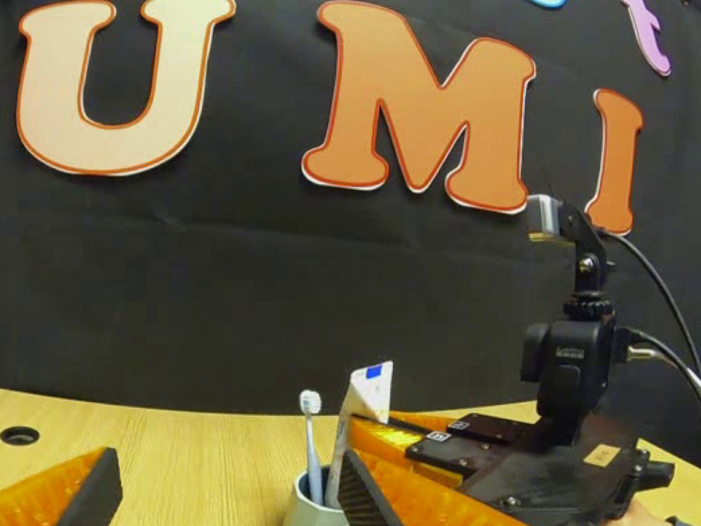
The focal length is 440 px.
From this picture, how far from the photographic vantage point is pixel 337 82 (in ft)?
1.94

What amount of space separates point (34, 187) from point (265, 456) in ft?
1.82

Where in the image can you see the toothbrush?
(312,444)

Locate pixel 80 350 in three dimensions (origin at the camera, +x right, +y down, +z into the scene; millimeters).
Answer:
(-412, 157, 557)

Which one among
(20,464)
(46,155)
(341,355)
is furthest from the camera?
(341,355)

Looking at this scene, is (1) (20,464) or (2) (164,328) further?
(2) (164,328)

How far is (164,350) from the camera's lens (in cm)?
59.8

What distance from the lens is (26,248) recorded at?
0.50 m

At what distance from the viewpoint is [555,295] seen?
790 millimetres

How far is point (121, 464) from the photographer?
425mm

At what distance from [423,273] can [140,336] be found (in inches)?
18.01

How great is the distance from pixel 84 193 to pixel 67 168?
5.0 cm

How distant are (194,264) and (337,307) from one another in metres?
0.23

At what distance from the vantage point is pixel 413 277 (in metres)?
0.69

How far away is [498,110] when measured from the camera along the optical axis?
2.201ft

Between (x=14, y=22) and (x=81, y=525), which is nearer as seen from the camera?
(x=81, y=525)

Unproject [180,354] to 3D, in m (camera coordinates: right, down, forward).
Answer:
(-0.255, 0.161, 0.606)

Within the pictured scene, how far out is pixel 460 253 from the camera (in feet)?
2.30
